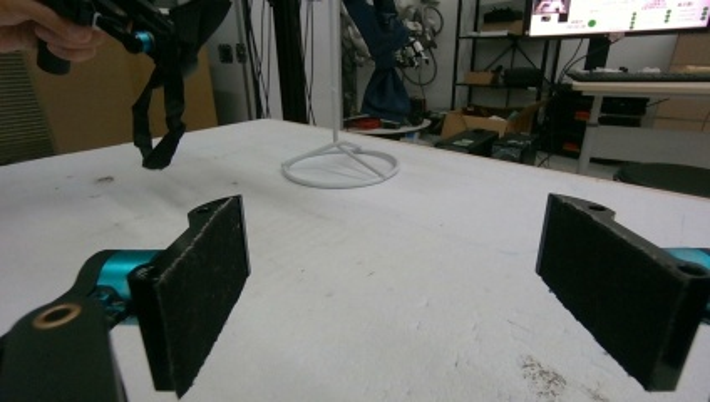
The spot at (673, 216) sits 11.6 in from the camera.
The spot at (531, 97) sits 113.7 in from the camera.
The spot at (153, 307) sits 2.5 in from the camera.
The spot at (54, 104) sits 63.4 in from the camera.
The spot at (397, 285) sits 8.7 in from the camera.
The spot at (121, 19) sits 10.9 in from the camera.
